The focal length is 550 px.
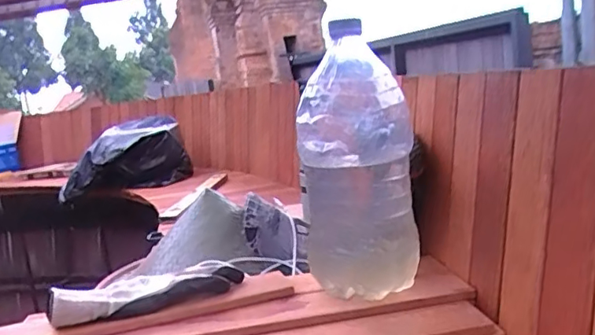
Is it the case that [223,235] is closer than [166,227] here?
Yes

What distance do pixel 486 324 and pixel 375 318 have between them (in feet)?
0.365

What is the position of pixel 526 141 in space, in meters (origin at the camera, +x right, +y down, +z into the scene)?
(0.209, -0.024, 0.507)

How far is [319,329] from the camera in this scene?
577mm

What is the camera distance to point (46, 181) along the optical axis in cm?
257.7

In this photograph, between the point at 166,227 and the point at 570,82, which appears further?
the point at 166,227

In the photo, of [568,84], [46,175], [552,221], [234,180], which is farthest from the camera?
[46,175]

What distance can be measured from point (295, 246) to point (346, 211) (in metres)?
0.286

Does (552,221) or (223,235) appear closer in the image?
(552,221)

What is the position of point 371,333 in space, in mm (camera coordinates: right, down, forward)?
(74, 167, 559)

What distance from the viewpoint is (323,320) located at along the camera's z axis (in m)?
0.593

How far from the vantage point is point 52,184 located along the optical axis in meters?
2.563

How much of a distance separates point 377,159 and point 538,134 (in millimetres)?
159

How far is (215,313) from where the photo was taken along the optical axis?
611 mm

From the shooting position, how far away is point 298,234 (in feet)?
2.961

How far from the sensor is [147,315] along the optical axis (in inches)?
23.90

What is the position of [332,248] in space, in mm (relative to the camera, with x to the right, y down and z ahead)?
(38, 88, 603)

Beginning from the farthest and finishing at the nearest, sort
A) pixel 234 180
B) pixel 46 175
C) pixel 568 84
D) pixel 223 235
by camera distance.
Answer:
1. pixel 46 175
2. pixel 234 180
3. pixel 223 235
4. pixel 568 84

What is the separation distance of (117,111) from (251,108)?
96.6cm

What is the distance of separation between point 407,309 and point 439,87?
0.877 feet

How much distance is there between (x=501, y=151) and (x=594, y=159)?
11.9cm

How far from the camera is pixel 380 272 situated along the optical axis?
1.917 feet

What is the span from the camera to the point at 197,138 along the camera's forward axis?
2.592m
